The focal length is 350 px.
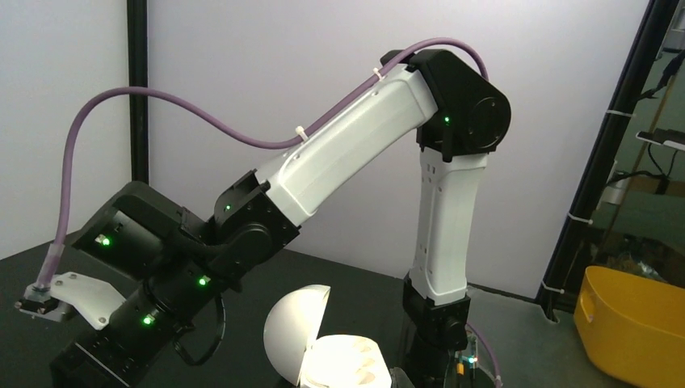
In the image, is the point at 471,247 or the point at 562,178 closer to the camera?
the point at 562,178

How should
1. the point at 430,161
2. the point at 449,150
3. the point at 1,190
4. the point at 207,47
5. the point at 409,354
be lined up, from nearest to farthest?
the point at 449,150
the point at 430,161
the point at 409,354
the point at 1,190
the point at 207,47

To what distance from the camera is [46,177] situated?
0.687 meters

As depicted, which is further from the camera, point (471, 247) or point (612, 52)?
point (471, 247)

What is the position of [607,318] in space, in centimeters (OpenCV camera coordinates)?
(42.7, 19.9, 56.6)

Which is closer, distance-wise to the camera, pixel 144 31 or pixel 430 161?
pixel 430 161

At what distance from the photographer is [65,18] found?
25.67 inches

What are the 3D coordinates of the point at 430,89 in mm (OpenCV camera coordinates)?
(78, -97, 318)

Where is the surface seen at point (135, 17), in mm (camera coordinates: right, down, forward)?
(-470, -401, 777)

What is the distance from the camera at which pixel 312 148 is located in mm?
313

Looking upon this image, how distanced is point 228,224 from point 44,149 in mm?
620

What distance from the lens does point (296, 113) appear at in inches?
30.73

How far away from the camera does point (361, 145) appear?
32.2 centimetres

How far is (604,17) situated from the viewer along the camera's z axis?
61.2 cm

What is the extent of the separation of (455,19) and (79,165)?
2.727 feet

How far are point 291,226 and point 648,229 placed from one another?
2.395 feet

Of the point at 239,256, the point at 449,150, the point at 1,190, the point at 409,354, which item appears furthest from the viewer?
the point at 1,190

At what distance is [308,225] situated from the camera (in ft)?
2.783

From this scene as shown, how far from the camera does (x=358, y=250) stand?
2.742ft

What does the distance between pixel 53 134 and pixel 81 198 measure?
0.156m

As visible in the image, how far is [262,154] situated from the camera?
2.707ft

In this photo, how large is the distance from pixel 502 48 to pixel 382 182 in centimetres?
35.0

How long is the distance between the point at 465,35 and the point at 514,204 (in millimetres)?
351
